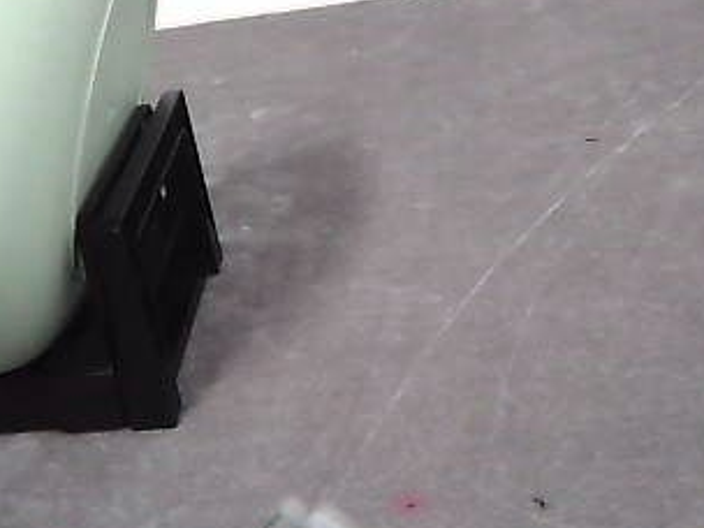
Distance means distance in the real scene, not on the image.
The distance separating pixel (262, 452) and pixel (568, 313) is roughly 5 inches.
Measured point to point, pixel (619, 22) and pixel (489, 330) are 13 inches apart.
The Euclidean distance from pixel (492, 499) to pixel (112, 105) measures 7 inches.
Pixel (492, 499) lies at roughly 12 inches from the camera.
